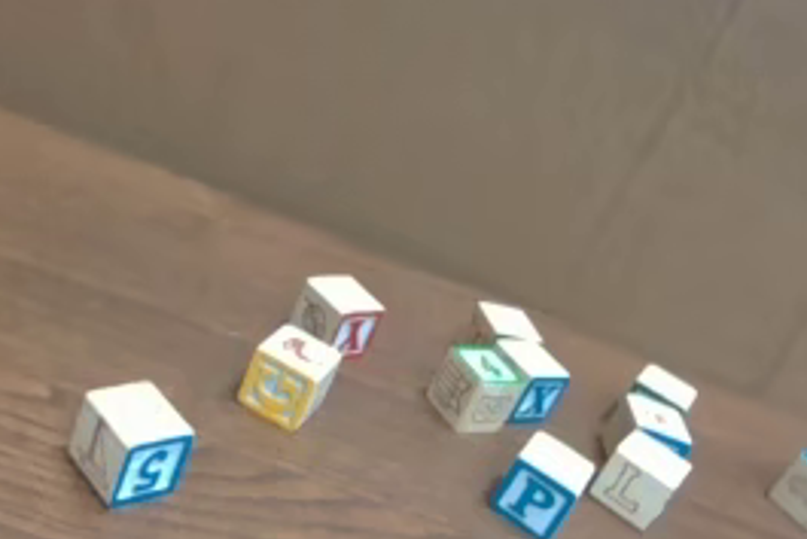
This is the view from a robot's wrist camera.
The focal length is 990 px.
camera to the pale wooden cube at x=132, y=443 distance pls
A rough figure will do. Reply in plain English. Relative to the camera, the pale wooden cube at x=132, y=443 sits at a depth of 0.34 metres.
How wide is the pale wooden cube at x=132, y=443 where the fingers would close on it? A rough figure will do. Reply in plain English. To fit around the pale wooden cube at x=132, y=443, the fingers should spread 0.04 metres.
